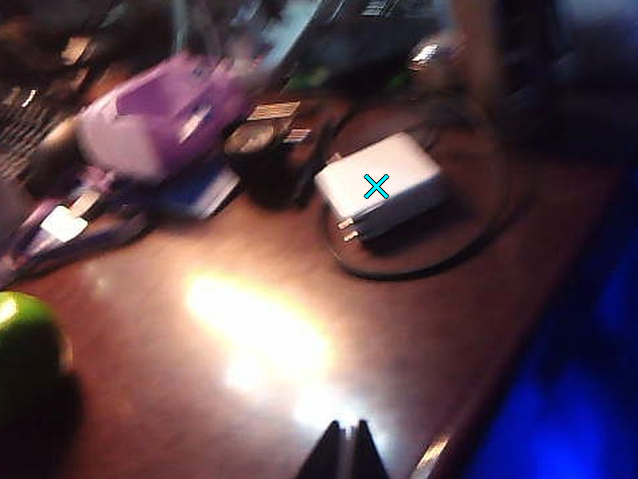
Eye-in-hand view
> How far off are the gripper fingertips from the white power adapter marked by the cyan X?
368 millimeters
